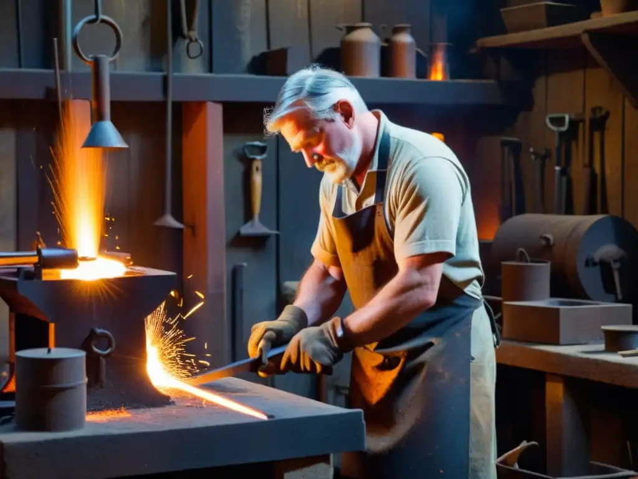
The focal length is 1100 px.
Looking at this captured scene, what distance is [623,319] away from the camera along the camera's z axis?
14.4 ft

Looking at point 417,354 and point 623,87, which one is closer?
point 417,354

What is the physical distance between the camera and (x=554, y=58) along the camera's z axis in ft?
17.1

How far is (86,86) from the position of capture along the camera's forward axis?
14.3 feet

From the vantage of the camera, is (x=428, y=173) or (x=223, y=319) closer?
(x=428, y=173)

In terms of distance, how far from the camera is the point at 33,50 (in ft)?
14.5

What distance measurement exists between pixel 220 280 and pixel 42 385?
220 centimetres

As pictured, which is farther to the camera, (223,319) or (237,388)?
(223,319)

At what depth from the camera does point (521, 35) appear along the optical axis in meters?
4.96

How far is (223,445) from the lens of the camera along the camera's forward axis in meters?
2.58

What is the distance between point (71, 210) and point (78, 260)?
1631mm

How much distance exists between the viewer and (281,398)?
2.92 meters

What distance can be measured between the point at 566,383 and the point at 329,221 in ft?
4.56

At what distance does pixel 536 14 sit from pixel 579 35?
0.34 m

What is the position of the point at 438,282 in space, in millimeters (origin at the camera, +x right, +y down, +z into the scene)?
(319, 114, 2932)

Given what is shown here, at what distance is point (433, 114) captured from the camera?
5414 millimetres

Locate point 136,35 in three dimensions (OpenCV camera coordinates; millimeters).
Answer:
(-773, -862, 4652)

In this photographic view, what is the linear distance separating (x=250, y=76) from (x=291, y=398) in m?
2.10

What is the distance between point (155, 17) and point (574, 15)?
6.06 feet

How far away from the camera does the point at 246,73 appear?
4.89 metres

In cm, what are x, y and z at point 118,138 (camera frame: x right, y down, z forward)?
(-60, -30, 331)
